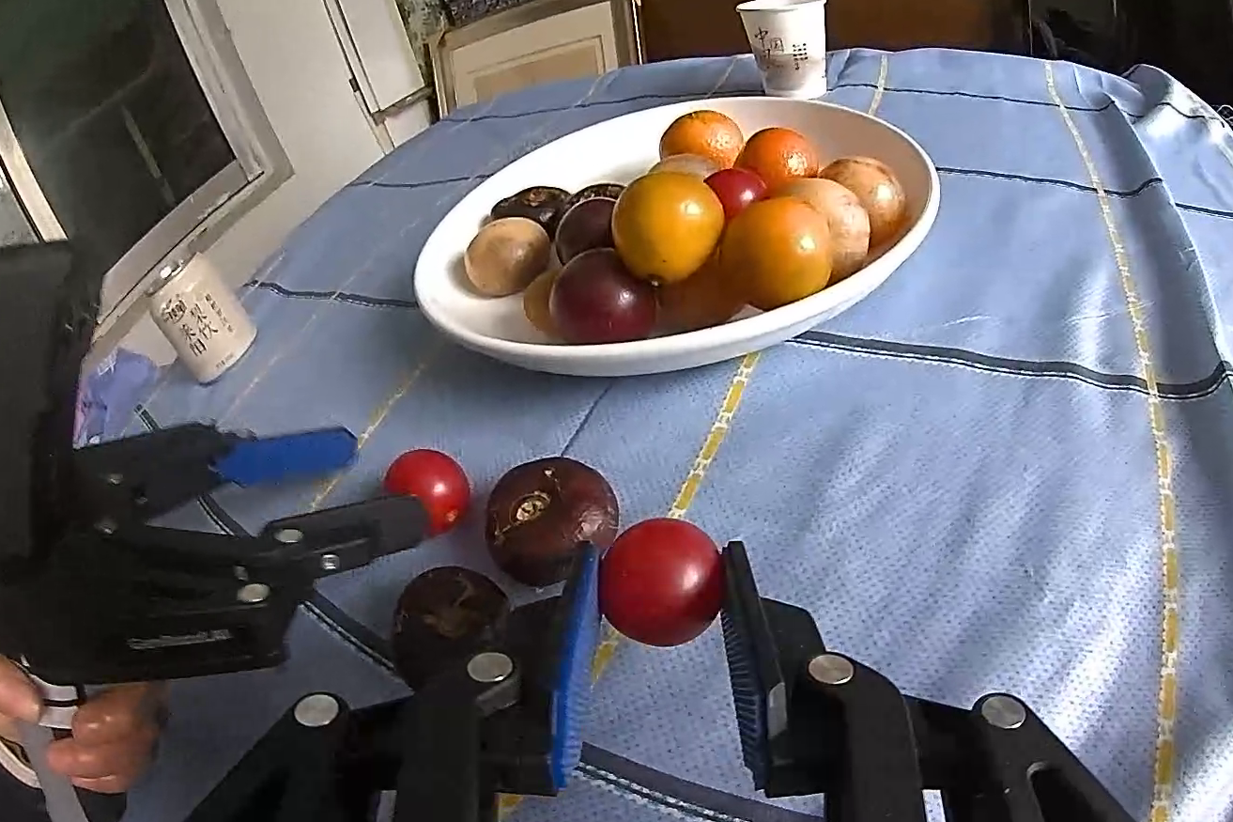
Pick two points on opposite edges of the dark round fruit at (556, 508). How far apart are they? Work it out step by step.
True span ≈ 4.2 cm
Endpoints: (492, 557), (602, 475)
Span in pixels = sqrt((602 - 492)^2 + (557 - 475)^2) = 137 px
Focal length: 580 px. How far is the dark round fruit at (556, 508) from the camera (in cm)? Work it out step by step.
Distance = focal length * true span / span in pixels = 580 * 4.2 / 137 = 17.8 cm
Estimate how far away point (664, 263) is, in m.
0.183
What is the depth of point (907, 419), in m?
0.182
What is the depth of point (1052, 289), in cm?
20.6
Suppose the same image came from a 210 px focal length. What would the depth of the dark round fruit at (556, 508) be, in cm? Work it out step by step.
Distance = focal length * true span / span in pixels = 210 * 4.2 / 137 = 6.4 cm
